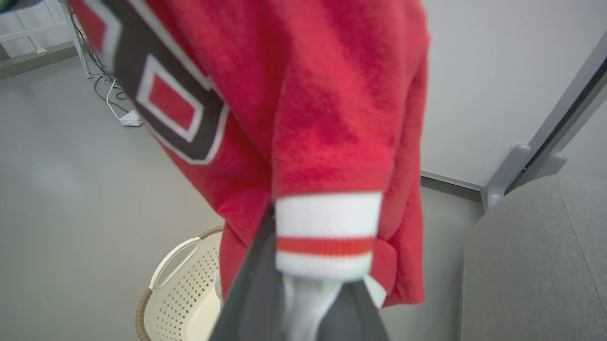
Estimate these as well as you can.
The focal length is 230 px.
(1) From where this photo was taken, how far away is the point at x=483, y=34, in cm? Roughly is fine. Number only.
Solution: 47
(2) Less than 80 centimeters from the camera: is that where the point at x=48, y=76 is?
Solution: No
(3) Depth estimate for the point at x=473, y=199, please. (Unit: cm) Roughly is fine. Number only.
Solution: 74
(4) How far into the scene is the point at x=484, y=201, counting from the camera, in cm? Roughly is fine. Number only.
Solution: 66
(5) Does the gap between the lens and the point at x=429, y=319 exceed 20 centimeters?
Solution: Yes
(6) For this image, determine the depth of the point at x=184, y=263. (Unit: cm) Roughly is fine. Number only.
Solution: 44
